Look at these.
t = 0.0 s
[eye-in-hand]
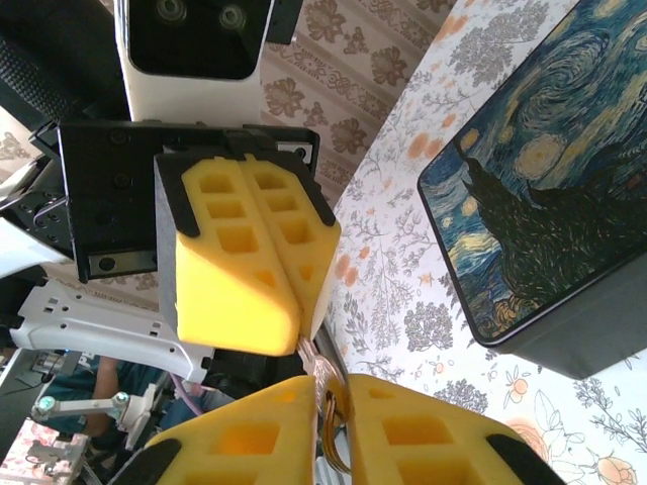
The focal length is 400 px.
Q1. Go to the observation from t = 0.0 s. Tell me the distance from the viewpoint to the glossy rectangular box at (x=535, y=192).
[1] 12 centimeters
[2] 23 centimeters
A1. 2

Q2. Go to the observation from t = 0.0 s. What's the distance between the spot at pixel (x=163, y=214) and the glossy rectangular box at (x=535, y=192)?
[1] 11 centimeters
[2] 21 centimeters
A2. 2

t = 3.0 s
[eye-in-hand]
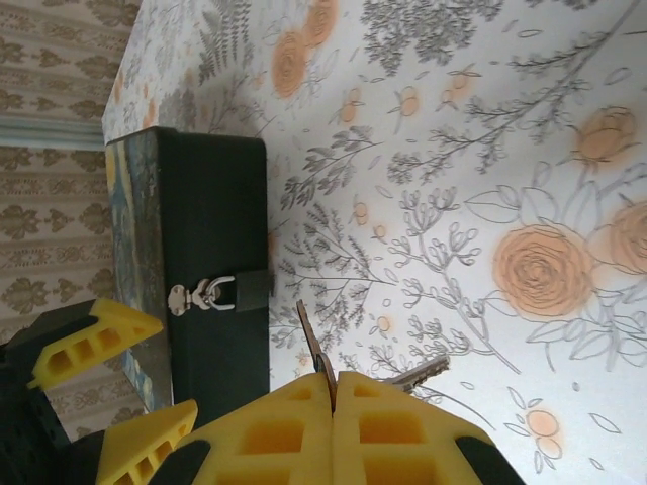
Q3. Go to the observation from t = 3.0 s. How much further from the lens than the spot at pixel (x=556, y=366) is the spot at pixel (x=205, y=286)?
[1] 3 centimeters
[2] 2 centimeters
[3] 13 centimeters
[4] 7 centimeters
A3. 3

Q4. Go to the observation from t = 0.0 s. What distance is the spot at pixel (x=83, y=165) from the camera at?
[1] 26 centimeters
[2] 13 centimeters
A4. 2

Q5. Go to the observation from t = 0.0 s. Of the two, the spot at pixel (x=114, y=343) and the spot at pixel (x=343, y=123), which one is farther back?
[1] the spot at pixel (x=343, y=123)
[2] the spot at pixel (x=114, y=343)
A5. 1

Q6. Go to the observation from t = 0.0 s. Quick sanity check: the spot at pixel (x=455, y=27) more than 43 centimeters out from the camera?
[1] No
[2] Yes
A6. 2

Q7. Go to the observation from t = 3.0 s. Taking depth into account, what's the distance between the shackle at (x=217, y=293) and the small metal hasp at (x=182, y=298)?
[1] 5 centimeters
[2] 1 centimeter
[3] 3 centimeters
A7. 3

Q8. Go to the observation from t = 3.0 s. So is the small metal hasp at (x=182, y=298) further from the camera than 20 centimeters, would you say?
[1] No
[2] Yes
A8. 2

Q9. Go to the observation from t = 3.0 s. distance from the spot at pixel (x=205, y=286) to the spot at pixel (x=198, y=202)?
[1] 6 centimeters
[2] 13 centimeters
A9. 1

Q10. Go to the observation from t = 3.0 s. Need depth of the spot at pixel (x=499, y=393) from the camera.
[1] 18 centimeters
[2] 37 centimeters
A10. 1

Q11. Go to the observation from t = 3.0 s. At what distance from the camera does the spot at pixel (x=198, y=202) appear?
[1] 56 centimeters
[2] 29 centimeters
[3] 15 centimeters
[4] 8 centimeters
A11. 2

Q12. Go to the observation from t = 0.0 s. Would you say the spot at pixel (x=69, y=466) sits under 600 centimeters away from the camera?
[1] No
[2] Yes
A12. 2

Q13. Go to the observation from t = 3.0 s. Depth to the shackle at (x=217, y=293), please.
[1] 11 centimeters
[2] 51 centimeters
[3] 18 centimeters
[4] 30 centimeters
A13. 4

